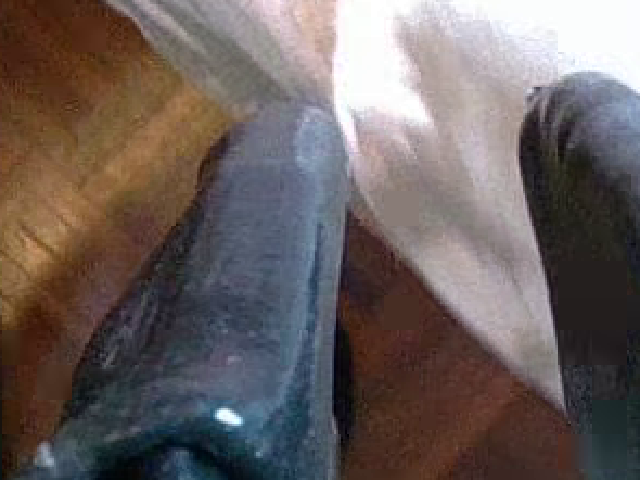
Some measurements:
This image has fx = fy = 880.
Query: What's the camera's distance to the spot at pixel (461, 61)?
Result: Approx. 22.5 centimetres.
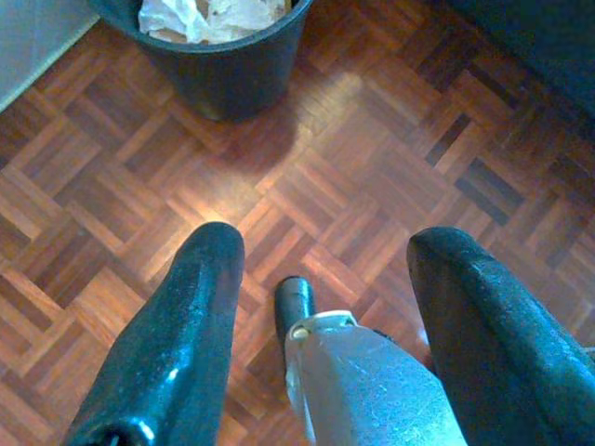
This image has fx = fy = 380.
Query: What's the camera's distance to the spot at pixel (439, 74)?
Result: Approx. 71.9 centimetres.
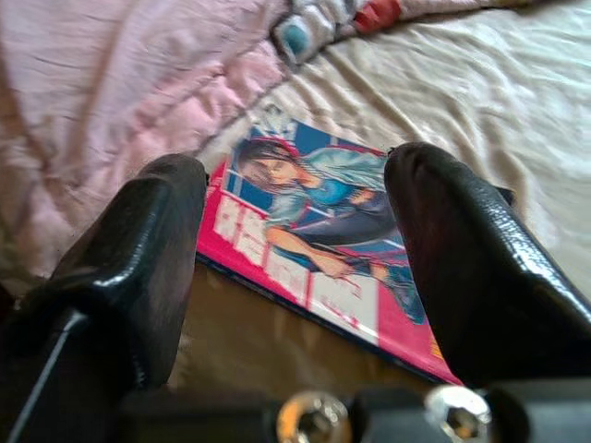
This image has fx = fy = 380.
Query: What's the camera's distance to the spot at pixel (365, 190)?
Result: Approx. 27.7 centimetres.
